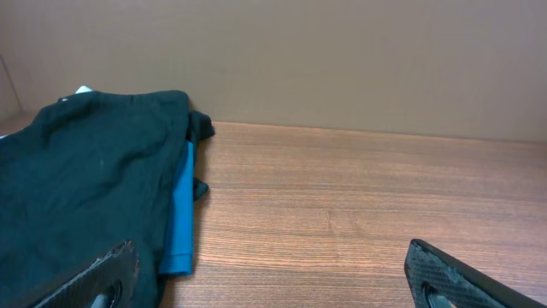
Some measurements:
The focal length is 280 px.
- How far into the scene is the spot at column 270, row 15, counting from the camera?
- 50.0 cm
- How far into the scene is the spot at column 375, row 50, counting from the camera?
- 53.1 cm
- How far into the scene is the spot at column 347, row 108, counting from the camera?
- 60.2 cm
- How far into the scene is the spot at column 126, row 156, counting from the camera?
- 34.6 cm
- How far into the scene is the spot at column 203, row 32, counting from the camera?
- 51.8 cm
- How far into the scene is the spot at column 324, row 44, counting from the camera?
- 52.7 cm
